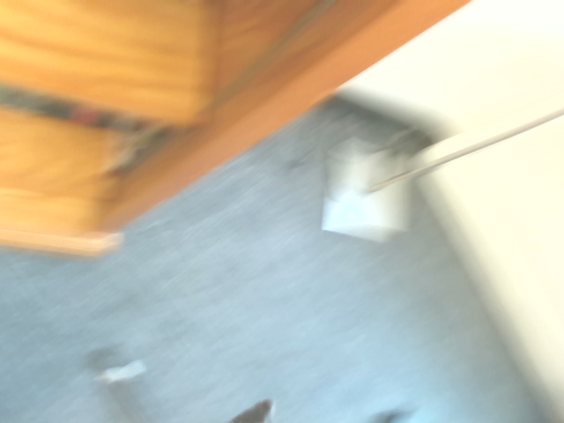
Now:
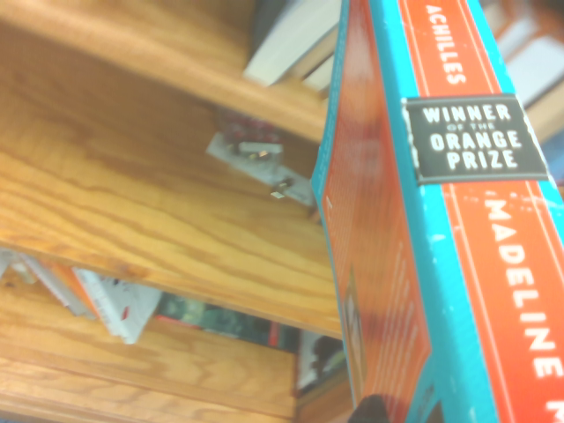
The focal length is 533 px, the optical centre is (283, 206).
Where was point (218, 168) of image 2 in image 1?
out of view
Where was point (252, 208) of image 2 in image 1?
out of view
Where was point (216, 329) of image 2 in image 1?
out of view
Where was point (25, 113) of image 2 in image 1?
out of view
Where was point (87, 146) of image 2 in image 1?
out of view
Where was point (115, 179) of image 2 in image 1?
out of view
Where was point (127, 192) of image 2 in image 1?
out of view
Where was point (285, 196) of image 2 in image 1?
out of view
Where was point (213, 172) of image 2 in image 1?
out of view
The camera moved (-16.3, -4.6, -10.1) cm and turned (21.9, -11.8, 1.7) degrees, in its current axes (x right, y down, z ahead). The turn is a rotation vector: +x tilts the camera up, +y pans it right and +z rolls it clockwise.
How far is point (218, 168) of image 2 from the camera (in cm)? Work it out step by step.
In image 1: out of view, so can't triangulate
Depth by eye: about 77.5 cm
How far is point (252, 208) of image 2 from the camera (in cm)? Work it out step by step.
In image 1: out of view, so can't triangulate
Depth by eye: about 76.8 cm
